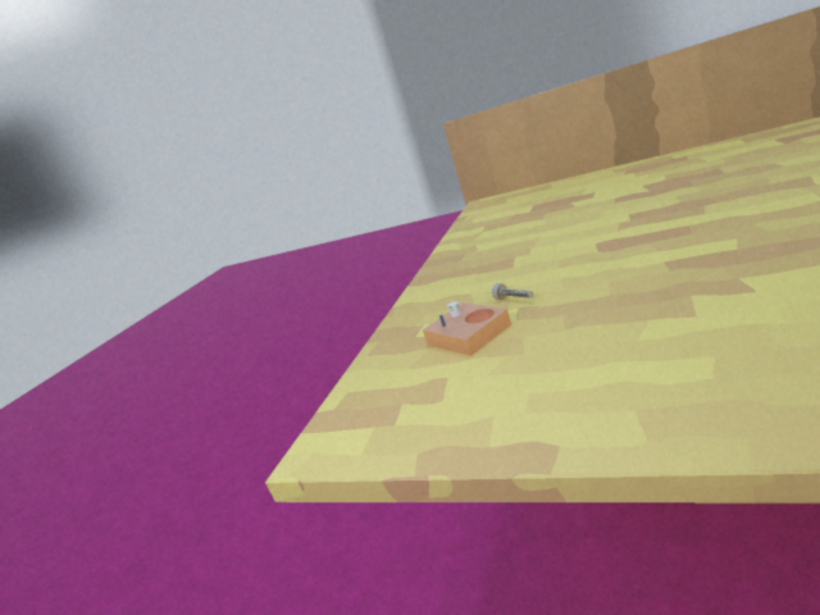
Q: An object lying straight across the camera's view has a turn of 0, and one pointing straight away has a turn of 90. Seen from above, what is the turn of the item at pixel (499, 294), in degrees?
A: 48
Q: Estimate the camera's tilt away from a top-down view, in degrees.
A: 69
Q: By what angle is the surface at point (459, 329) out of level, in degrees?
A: 0
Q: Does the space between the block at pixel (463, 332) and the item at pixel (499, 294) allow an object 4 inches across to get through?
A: nope
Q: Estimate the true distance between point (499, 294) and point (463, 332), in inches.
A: 5
